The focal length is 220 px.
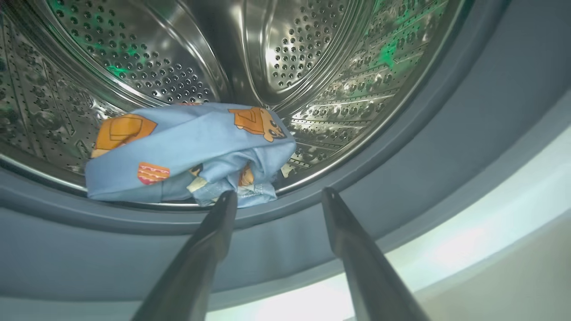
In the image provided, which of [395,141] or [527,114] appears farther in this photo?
[395,141]

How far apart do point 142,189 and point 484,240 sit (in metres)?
0.261

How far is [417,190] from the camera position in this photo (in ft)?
0.431

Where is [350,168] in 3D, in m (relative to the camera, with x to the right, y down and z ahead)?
(0.053, -0.002, 0.177)

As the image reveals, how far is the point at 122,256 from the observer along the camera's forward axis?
0.467 ft

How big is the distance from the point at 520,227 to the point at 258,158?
19.6 cm

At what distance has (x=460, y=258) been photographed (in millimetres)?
171

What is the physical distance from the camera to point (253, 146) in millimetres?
167

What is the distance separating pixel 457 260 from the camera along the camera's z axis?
173mm

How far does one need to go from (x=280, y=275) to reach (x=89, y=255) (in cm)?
12.6

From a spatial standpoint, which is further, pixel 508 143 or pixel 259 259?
pixel 259 259

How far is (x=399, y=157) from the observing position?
0.147 meters

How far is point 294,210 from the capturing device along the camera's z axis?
0.184 metres

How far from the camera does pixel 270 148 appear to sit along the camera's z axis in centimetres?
17.0

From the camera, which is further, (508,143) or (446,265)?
(446,265)

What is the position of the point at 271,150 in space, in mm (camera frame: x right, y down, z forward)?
(-11, -16, 171)

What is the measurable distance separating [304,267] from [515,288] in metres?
0.153
